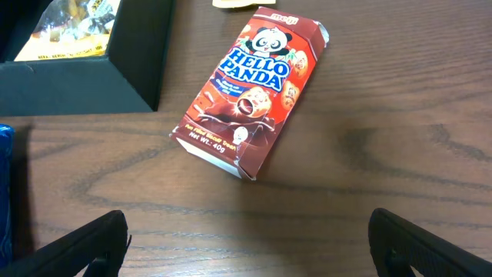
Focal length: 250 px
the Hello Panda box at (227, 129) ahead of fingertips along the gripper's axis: 3.6 inches
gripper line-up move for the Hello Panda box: 0.5 inches to the left and 0.1 inches up
